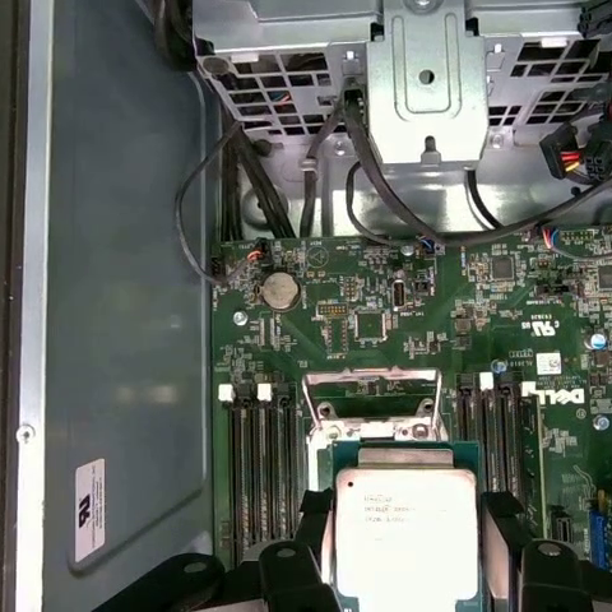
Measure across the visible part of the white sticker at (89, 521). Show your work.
Real size ≈ 3.0 cm
Endpoints: (89, 463), (89, 555)
Apparent size = 555 − 463 = 92 px
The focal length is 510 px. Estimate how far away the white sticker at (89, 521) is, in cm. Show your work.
Depth = focal length × real size / apparent size = 510 × 3.0 / 92 = 16.6 cm
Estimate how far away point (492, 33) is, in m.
0.207
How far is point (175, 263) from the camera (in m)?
0.241
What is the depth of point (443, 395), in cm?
27.4
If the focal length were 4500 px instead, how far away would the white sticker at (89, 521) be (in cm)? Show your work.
Depth = focal length × real size / apparent size = 4500 × 3.0 / 92 = 146.7 cm
